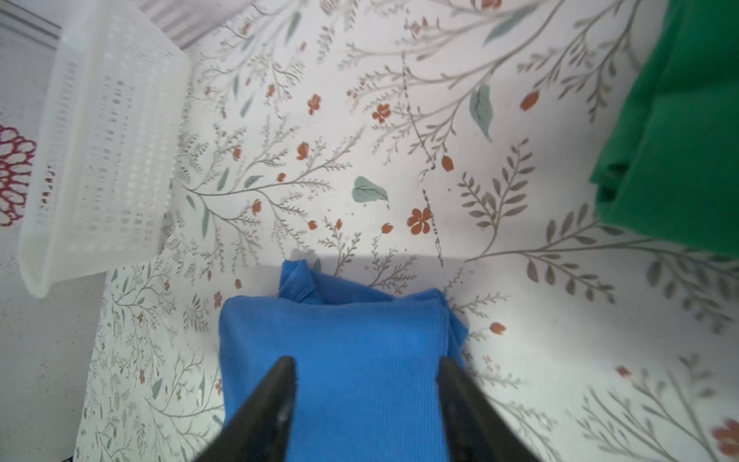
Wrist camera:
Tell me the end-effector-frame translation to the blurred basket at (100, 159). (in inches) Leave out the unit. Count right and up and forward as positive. (-11.5, +0.8, +8.9)
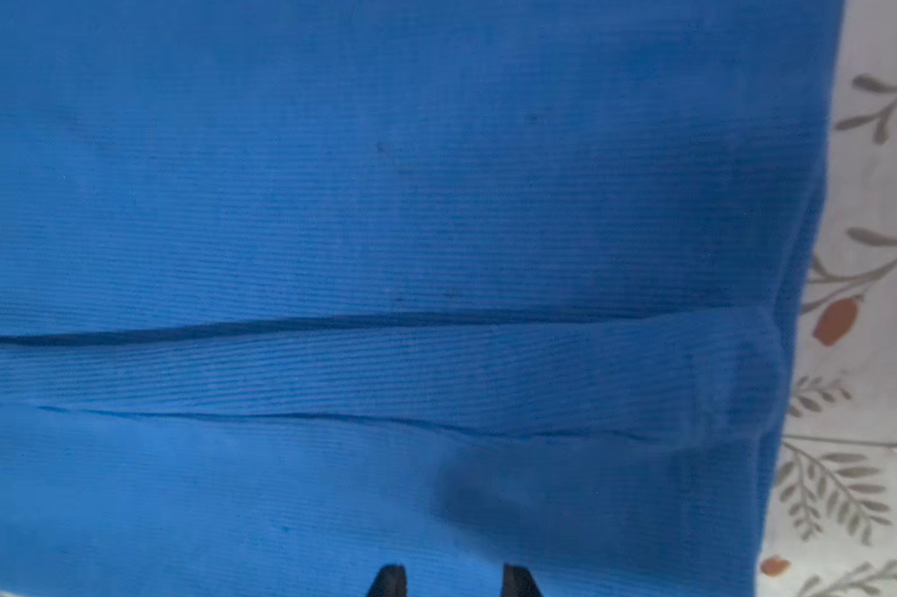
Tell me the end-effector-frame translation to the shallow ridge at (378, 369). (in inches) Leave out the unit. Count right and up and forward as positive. (-0.7, +1.4, +1.2)
